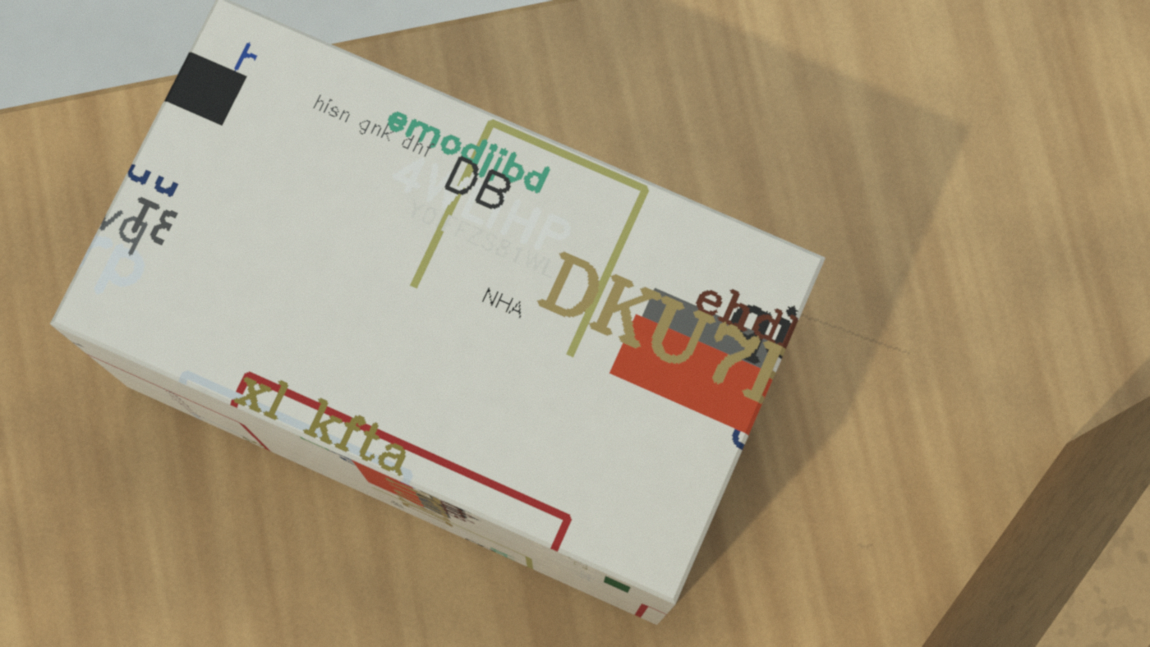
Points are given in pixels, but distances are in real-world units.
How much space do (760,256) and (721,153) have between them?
8.1 centimetres

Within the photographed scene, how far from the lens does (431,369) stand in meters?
0.369

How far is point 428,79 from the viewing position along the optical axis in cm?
45.4

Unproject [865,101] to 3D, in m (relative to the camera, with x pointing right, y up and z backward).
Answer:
(0.066, 0.050, -0.454)

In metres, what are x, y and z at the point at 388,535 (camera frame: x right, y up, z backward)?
(-0.040, -0.046, -0.433)

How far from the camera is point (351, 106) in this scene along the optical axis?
37.9cm

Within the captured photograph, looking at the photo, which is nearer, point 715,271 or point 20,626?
point 715,271

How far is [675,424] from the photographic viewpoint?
1.206ft

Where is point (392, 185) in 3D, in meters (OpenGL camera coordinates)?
(-0.034, 0.026, -0.376)

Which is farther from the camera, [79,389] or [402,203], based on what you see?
[79,389]

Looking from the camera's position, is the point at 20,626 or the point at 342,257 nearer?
the point at 342,257

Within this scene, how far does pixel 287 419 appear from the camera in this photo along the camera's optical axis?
1.204 ft

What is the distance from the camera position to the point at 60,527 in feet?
1.420

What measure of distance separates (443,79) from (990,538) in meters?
0.159

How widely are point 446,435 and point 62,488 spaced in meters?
0.112

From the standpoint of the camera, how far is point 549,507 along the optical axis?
36.4 cm

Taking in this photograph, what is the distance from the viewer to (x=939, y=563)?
43.3 centimetres

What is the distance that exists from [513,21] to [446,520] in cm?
12.1

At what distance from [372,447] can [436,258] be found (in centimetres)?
3.7

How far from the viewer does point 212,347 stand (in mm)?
370

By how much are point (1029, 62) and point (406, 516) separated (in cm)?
17.5
